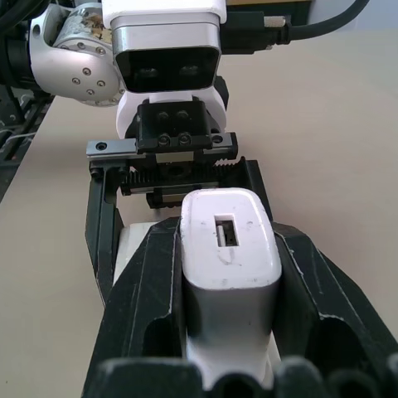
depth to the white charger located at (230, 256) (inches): 3
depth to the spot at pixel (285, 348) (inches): 3
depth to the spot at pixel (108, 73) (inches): 9
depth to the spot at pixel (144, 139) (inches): 6
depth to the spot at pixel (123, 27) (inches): 5
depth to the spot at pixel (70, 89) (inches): 9
